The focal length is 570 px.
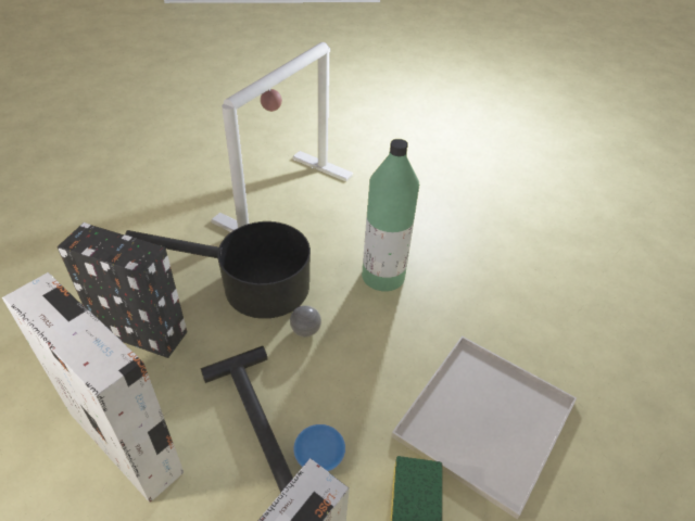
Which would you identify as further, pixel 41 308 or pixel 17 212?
pixel 17 212

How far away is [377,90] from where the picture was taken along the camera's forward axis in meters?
1.686

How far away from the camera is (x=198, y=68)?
1.740m

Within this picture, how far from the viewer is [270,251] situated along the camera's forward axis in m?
1.151

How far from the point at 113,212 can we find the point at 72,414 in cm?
51.5

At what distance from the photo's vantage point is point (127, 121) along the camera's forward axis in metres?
1.513

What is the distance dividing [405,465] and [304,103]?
43.76 inches

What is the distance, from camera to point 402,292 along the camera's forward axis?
1.109 m

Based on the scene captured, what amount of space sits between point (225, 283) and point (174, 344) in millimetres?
139

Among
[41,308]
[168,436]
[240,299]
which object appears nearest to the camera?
[41,308]

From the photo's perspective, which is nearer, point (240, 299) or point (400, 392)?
point (400, 392)

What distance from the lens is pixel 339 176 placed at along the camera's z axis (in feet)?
4.454

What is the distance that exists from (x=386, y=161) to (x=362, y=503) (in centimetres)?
53.2

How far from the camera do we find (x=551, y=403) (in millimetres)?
940

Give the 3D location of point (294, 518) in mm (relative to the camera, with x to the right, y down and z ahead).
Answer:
(-54, 265, 581)

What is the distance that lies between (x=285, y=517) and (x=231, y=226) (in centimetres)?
73.7

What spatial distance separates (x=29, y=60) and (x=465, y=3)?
1.563m

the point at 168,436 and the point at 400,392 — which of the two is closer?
the point at 168,436

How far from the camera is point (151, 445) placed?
734 millimetres

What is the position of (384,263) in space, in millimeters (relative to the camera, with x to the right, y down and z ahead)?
(70, 5, 1055)

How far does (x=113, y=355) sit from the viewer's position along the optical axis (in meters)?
0.643

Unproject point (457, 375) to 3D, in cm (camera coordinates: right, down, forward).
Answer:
(19.0, 19.7, 97.3)

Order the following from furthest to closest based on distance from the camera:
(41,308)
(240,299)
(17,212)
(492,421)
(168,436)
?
(17,212)
(240,299)
(492,421)
(168,436)
(41,308)
